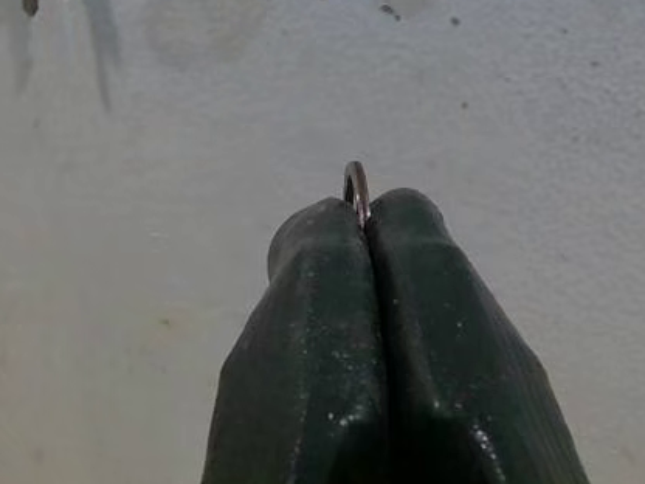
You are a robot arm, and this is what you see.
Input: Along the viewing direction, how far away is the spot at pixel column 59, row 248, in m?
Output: Approximately 0.421 m.
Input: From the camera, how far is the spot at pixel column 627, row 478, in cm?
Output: Approximately 29.2 cm.
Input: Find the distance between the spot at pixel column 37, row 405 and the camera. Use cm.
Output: Approximately 50.9 cm.
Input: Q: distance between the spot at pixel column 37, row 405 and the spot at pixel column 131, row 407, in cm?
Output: Approximately 11.3 cm.
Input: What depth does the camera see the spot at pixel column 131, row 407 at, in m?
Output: Approximately 0.449 m.
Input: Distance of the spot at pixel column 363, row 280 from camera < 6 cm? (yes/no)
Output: No.
